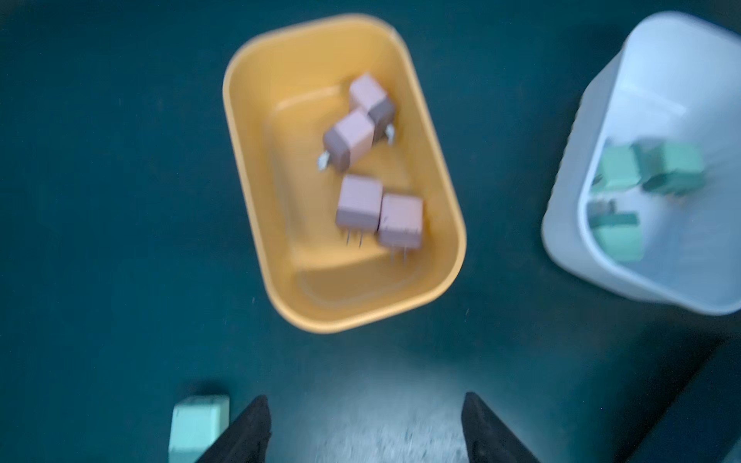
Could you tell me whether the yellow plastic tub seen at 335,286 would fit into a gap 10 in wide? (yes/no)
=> yes
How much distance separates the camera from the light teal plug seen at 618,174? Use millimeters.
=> 260 mm
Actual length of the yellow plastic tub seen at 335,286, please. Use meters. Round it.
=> 0.25 m
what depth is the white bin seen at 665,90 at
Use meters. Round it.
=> 0.29 m
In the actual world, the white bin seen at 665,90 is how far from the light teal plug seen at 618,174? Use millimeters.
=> 123 mm
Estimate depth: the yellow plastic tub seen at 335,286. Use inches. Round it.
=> 10 in
